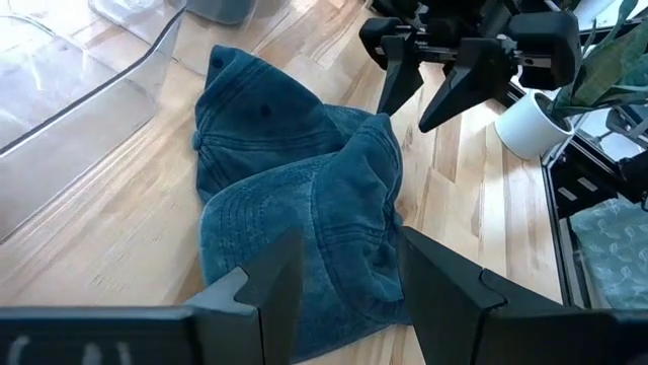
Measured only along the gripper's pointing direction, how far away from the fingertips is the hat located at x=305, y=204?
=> 0.113 m
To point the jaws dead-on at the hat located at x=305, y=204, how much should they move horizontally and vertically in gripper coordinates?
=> 0.025 m left, 0.035 m down
